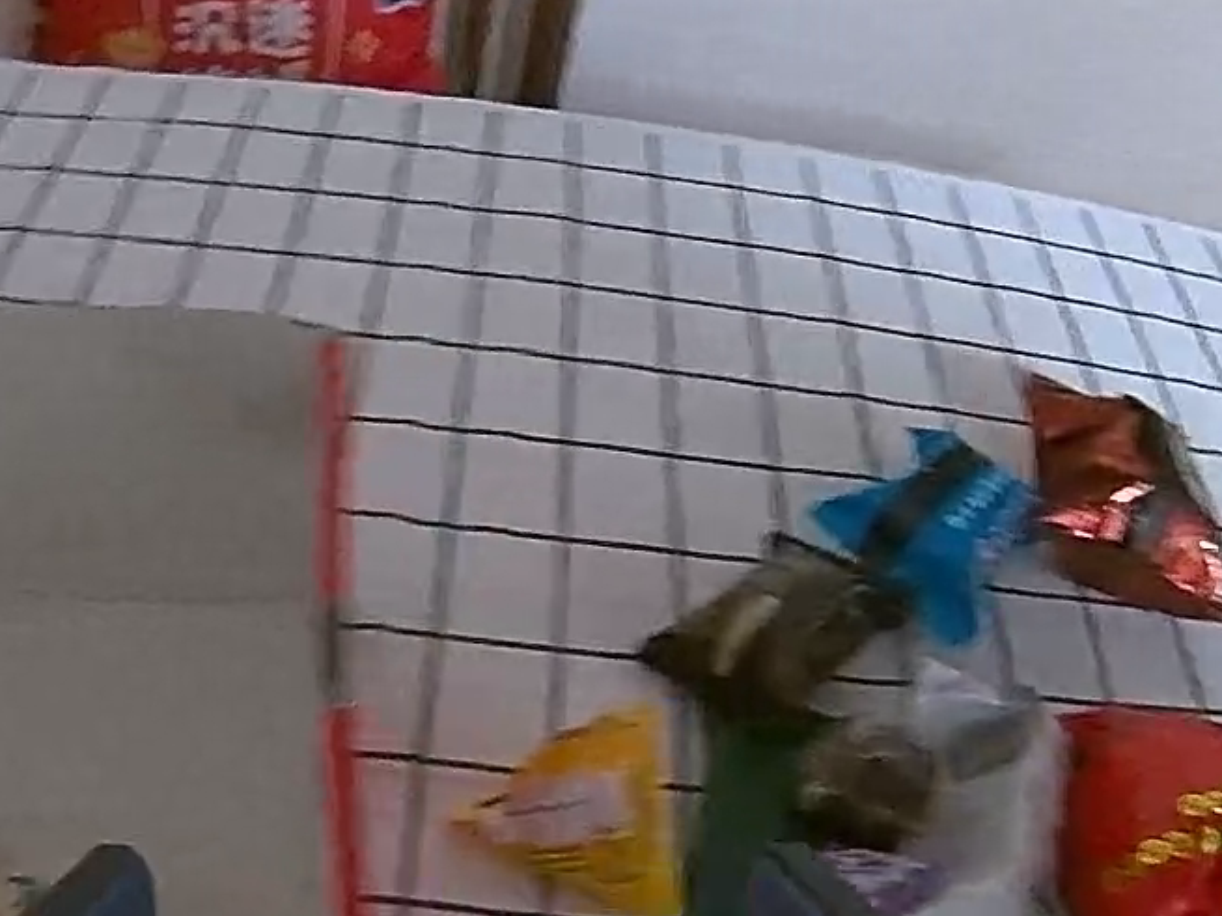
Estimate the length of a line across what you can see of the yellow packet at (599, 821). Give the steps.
Physical span ≈ 5.3 cm
Edges: (472, 837), (669, 813)
Apparent span = √((669 - 472)² + (837 - 813)²) = 198 px
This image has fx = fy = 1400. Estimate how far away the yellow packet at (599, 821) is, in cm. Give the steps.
Depth = focal length · physical span / apparent span = 1400 · 5.3 / 198 = 37.5 cm
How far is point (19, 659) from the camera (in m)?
0.40
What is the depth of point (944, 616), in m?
0.42
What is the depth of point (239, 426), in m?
0.37
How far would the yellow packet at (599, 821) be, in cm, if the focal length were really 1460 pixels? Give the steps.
Depth = focal length · physical span / apparent span = 1460 · 5.3 / 198 = 39.1 cm
